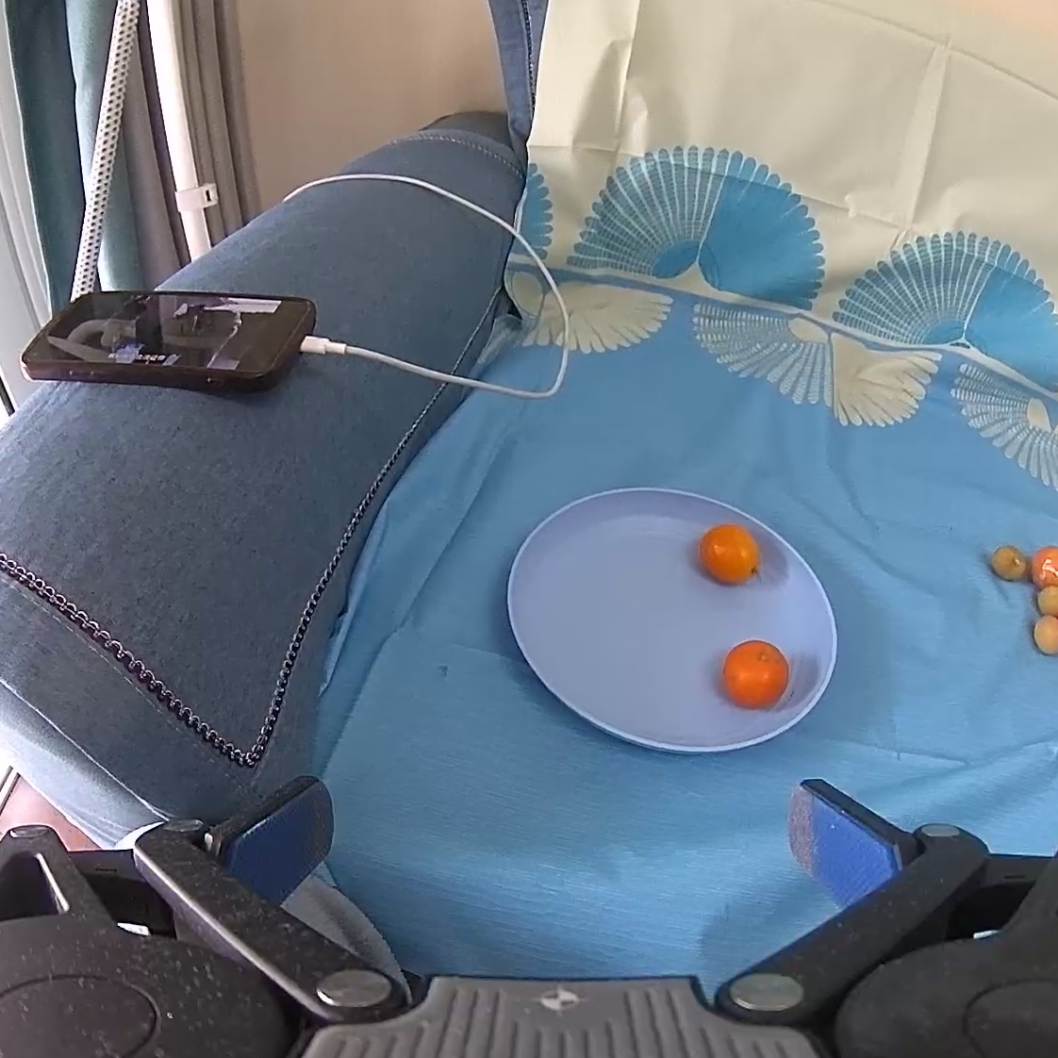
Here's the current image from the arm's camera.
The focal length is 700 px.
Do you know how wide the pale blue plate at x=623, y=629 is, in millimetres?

192 mm

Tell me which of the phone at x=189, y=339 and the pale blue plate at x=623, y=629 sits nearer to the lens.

The phone

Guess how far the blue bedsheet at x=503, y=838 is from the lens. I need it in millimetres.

319 mm

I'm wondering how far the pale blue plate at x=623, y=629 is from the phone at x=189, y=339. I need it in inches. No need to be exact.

11 in

